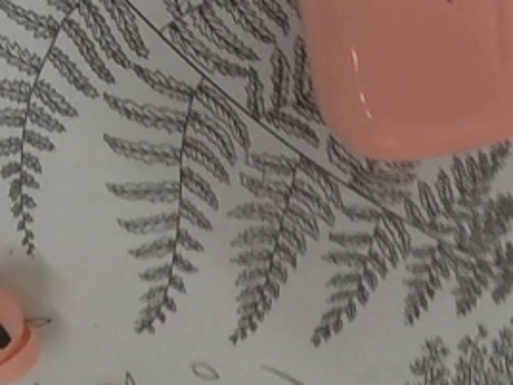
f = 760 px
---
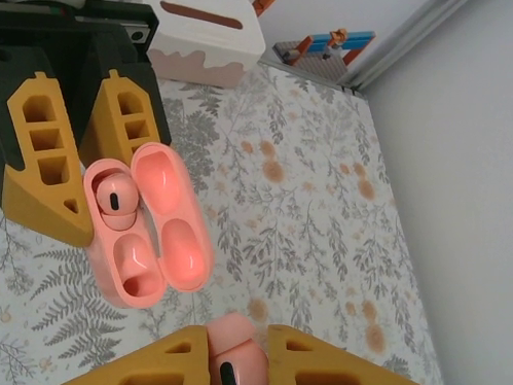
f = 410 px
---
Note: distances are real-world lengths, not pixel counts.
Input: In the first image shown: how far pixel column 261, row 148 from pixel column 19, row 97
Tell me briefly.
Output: 4.5 cm or so.
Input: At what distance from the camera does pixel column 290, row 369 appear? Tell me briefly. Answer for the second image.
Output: Estimated at 7.1 cm.
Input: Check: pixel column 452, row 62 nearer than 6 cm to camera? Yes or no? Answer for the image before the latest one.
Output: No
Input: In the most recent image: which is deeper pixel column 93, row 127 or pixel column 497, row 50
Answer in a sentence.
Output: That's pixel column 497, row 50.
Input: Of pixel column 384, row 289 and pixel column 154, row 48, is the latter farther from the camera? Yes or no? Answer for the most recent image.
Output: No
